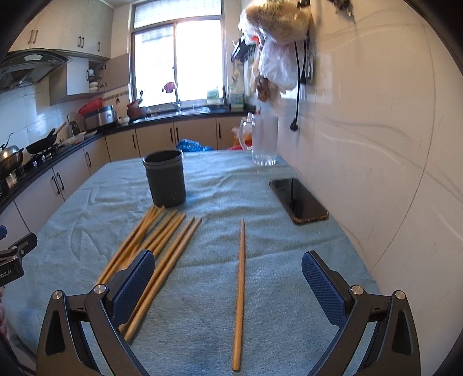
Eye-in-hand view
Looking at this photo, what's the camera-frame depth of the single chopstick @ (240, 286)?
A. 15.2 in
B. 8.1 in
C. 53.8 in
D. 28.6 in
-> B
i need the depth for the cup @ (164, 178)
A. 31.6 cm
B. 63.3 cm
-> A
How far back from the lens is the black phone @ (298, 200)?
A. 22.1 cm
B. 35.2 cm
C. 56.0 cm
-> B
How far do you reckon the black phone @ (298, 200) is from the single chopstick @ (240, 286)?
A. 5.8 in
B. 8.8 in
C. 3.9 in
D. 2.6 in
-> B
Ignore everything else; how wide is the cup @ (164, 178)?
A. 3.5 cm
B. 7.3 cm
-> B
